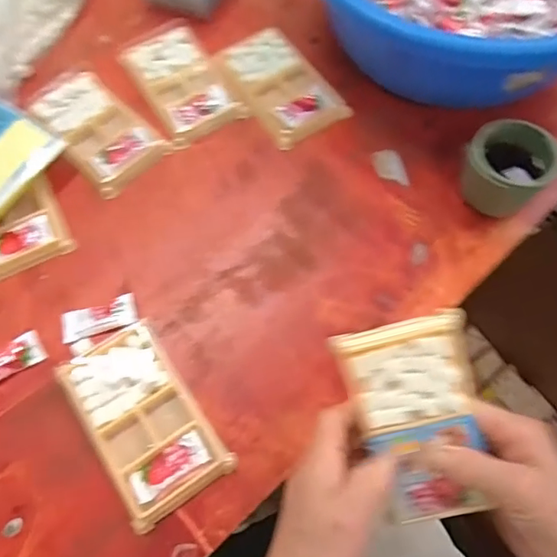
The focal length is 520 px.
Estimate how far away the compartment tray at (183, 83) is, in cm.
53.1
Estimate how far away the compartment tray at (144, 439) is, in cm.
39.0
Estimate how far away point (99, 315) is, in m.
0.424
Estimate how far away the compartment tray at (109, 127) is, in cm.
50.0
